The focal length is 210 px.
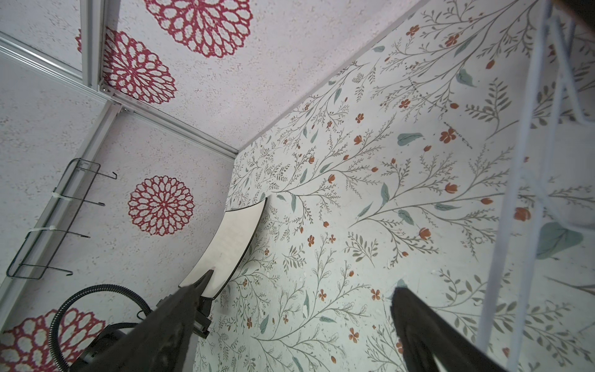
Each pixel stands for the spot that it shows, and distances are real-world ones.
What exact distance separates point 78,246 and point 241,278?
0.386m

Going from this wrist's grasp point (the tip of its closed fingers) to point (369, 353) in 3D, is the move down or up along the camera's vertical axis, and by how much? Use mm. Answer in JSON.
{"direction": "down", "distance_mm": 129}

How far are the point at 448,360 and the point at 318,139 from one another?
38.2 centimetres

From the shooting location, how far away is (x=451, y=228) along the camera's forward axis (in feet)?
0.695

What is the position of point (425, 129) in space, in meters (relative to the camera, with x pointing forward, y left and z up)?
(0.265, -0.165, 0.062)

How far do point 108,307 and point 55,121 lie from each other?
44.0 centimetres

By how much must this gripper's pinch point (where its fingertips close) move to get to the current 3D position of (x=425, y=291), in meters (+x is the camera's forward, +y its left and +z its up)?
(0.118, -0.133, -0.055)

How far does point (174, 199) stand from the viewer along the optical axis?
64.7 cm

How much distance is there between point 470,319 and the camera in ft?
0.594

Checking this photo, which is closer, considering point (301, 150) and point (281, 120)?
point (301, 150)

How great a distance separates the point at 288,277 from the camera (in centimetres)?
36.3

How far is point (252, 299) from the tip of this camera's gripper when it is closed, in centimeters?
38.0

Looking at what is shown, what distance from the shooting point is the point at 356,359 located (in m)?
0.240

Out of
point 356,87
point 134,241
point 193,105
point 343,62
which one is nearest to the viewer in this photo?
point 356,87

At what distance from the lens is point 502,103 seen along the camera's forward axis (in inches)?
8.41

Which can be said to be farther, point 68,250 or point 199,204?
point 199,204

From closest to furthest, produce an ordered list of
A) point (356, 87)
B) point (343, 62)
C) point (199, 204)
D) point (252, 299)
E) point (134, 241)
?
point (356, 87) → point (252, 299) → point (343, 62) → point (134, 241) → point (199, 204)

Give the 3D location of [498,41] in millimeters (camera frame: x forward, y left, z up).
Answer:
(235, -230, 149)

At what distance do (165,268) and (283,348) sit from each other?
0.435m

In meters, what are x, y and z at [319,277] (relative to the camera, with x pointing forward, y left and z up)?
(0.314, -0.037, -0.136)

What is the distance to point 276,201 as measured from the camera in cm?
46.4

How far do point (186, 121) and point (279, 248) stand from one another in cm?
52.6

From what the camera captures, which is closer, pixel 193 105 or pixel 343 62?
pixel 343 62

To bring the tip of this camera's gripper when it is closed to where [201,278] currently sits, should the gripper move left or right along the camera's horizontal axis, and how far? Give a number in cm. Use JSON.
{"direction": "left", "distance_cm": 20.1}

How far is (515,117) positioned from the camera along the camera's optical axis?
7.98 inches

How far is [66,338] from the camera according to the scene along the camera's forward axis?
43.9 cm

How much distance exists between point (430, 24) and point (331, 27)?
0.184m
